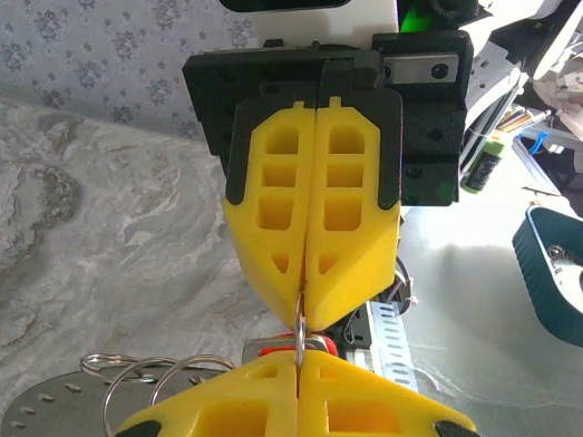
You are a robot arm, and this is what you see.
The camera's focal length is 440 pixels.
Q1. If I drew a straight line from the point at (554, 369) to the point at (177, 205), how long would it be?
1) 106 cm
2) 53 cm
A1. 2) 53 cm

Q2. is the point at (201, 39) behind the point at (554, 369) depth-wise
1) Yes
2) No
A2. 1) Yes

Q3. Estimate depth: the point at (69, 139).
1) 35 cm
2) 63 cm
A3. 2) 63 cm

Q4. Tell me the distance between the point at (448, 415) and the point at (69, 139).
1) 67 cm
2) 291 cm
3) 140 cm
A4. 1) 67 cm

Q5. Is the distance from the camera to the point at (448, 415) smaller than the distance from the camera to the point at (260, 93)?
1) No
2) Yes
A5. 2) Yes

